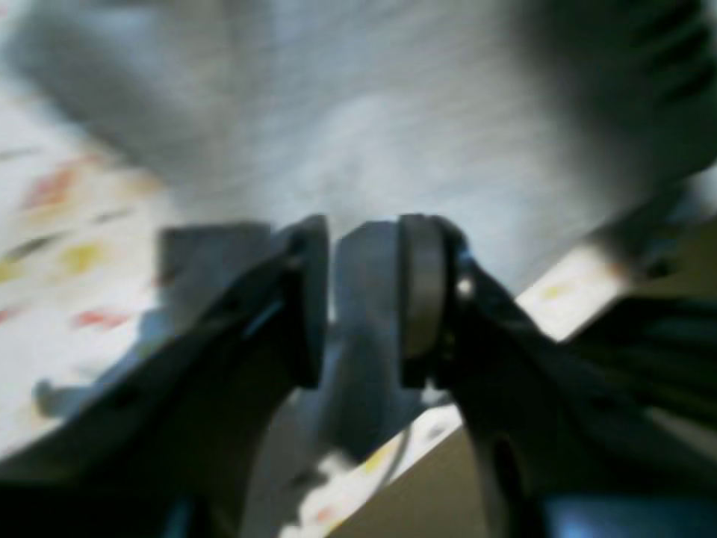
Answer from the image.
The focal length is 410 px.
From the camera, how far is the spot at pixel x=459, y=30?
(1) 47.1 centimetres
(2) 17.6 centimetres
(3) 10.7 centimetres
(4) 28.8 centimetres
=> (2) 17.6 centimetres
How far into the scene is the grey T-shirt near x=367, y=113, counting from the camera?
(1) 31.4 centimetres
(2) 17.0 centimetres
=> (2) 17.0 centimetres
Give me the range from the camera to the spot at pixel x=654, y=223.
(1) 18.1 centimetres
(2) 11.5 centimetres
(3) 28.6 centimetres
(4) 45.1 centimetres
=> (1) 18.1 centimetres
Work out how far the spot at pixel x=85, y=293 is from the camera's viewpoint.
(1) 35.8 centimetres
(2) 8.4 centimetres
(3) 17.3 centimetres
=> (3) 17.3 centimetres
